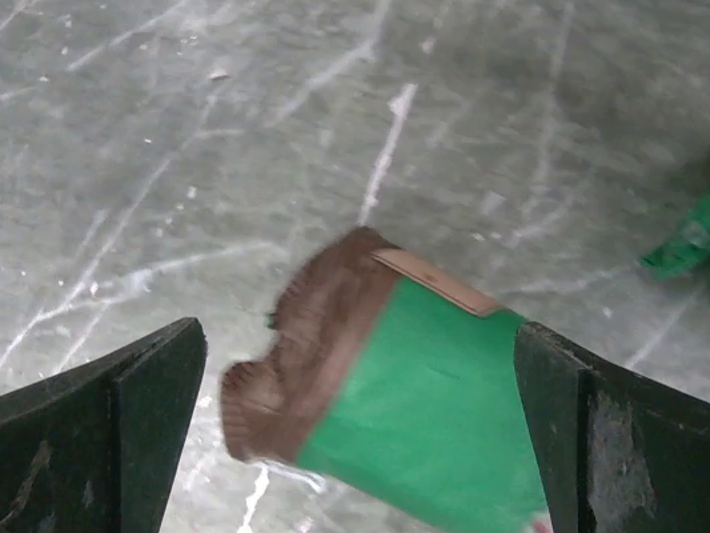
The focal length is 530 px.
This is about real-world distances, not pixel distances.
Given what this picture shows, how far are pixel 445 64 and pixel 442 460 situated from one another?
0.727 ft

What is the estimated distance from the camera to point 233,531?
328mm

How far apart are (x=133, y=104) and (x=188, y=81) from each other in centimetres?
3.5

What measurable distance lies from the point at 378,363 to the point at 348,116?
6.36 inches

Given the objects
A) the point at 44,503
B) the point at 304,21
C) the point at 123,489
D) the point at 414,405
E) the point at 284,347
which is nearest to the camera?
the point at 44,503

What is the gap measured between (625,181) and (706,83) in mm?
77

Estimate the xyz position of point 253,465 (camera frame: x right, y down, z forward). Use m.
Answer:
(-0.062, 0.123, 0.325)

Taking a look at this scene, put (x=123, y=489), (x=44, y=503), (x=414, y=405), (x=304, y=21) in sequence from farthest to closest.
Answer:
1. (x=304, y=21)
2. (x=414, y=405)
3. (x=123, y=489)
4. (x=44, y=503)

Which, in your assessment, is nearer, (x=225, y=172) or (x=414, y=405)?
(x=414, y=405)

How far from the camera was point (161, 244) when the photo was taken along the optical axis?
1.046ft

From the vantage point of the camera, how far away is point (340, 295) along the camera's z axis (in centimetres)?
22.6

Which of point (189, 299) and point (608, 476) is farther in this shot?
point (189, 299)

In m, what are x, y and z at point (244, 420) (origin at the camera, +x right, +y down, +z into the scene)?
(-0.050, 0.069, 0.238)

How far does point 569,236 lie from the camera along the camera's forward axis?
31.2cm

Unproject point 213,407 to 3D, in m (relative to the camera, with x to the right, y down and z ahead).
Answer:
(-0.086, 0.086, 0.324)

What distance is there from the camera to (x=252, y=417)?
23.6 centimetres

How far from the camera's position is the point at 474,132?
310 millimetres

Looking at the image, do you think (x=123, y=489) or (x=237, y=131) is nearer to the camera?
(x=123, y=489)

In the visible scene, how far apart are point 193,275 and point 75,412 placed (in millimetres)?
239

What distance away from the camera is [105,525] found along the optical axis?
97mm

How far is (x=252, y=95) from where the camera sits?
0.31 meters

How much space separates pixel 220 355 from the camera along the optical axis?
1.055ft

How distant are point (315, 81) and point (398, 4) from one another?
67 mm
